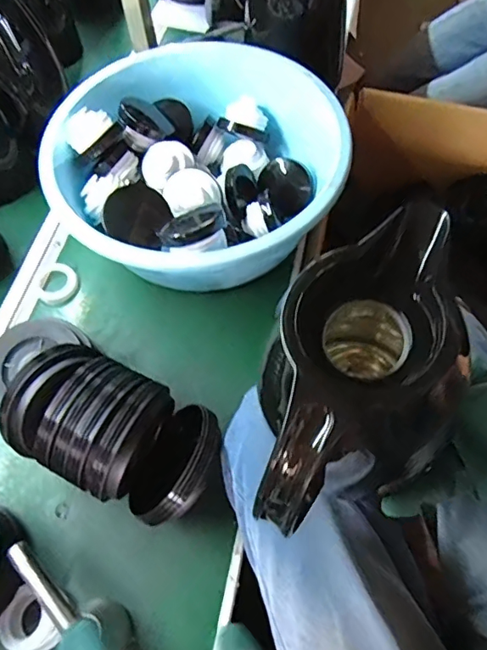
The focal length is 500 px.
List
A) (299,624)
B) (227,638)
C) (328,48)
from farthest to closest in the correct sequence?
(328,48), (299,624), (227,638)

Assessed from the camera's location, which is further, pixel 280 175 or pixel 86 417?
pixel 280 175

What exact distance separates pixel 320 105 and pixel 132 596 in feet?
2.02

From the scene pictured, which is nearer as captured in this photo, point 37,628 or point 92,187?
point 37,628

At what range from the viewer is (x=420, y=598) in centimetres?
49.3

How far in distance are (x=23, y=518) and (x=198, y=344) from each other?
279 mm

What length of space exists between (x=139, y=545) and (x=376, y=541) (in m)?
0.25

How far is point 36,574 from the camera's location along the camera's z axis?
45.4 cm

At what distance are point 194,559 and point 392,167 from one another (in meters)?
0.72

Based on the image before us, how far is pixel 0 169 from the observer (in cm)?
72.3

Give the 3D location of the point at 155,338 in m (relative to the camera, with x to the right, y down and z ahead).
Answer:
(-0.113, 0.017, 0.638)

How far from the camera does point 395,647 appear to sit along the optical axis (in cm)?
37.3

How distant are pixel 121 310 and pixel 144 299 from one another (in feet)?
0.11

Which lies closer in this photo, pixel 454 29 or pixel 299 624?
pixel 299 624

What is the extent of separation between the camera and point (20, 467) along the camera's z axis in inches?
21.88

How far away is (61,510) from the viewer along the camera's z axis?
1.767ft

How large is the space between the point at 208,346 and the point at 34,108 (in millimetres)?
480

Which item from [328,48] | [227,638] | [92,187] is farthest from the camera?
[328,48]

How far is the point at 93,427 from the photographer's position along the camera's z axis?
0.48m

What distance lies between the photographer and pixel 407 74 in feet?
4.11

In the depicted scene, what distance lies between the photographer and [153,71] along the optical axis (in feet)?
2.27

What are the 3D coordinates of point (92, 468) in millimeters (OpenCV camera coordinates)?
(-141, 134, 463)

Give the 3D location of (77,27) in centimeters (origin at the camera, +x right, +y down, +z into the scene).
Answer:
(-30.8, -55.3, 92.2)
